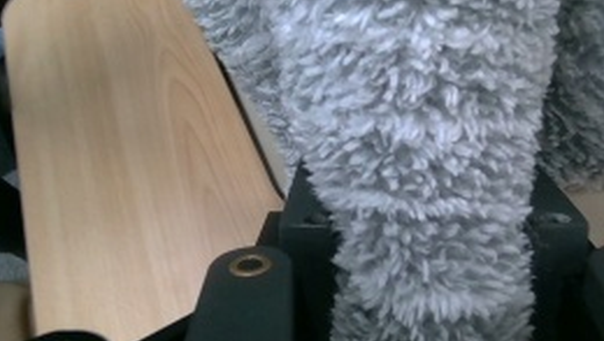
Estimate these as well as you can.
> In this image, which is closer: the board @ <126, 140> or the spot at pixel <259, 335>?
spot at pixel <259, 335>
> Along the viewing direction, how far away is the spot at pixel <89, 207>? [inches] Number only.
13.4
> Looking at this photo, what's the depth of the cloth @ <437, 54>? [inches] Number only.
2.6
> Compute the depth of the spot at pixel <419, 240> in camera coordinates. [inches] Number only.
2.8
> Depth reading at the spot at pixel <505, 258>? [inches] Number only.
2.8
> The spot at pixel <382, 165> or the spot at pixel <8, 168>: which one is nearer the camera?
spot at pixel <382, 165>
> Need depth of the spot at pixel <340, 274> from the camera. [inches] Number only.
3.0
